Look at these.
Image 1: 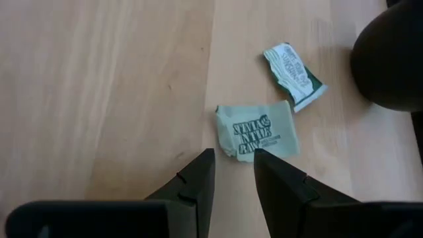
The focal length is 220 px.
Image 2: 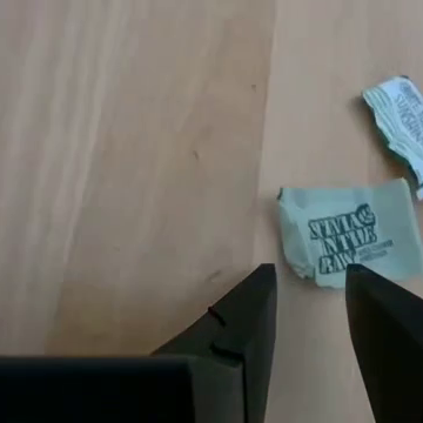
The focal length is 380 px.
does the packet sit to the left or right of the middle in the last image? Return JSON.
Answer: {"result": "right"}
